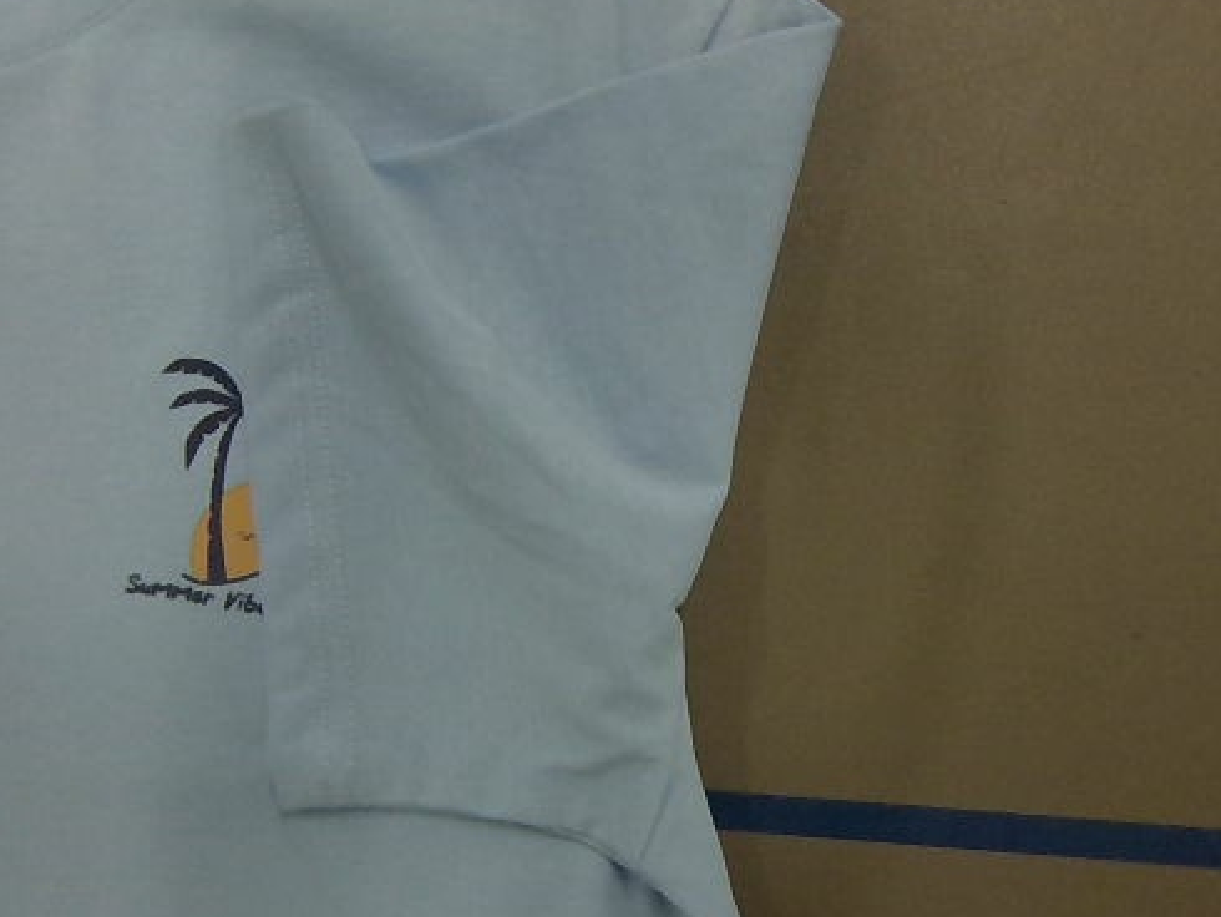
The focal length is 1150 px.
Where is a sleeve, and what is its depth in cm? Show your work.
Location: (504, 312)
Edge pixels: (245, 316), (735, 423)
Apparent size = √((735 - 245)² + (423 - 316)²) = 502 px
Actual size ≈ 13.2 cm
Depth = focal length · actual size / apparent size = 1150 · 13.2 / 502 = 30.2 cm
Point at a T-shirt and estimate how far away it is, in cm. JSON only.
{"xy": [350, 218], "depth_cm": 30.5}
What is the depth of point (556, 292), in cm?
30.3
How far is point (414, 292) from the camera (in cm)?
30.3
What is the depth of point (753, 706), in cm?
29.7
